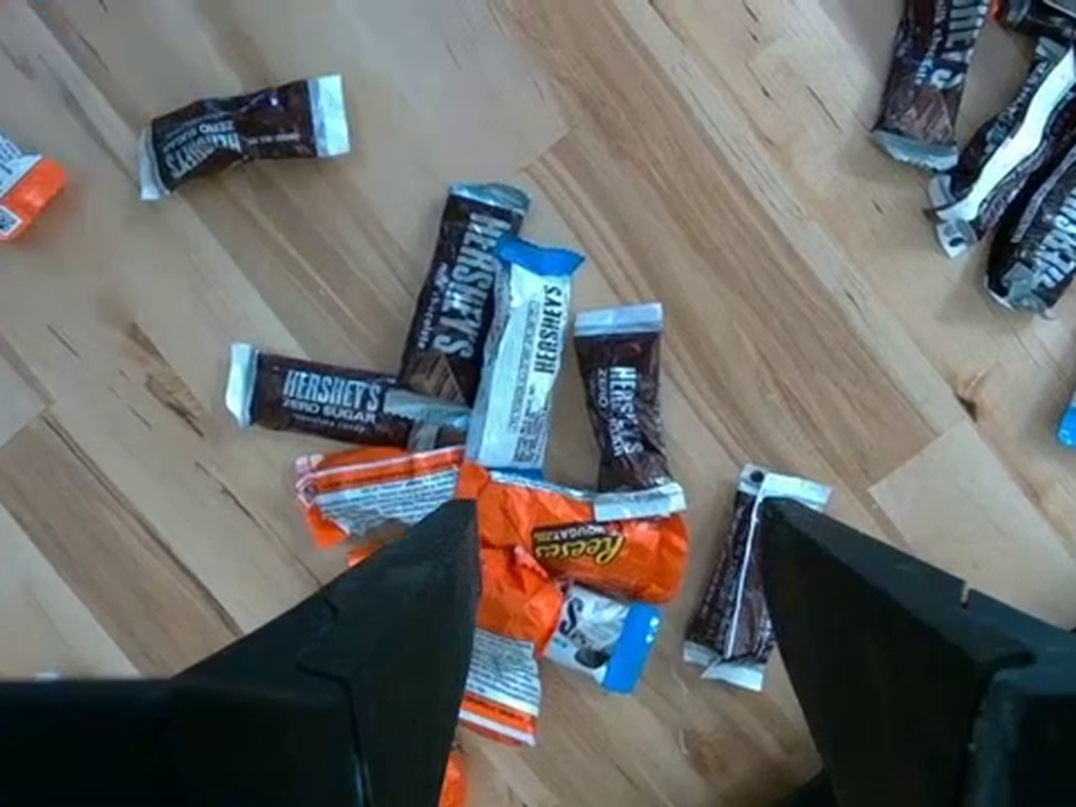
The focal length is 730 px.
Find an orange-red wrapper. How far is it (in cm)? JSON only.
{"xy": [581, 545], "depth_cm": 25.5}
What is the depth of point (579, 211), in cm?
26.4
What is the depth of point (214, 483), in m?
0.277
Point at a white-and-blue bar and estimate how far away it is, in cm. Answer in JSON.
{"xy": [521, 362], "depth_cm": 25.1}
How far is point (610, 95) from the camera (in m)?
0.261
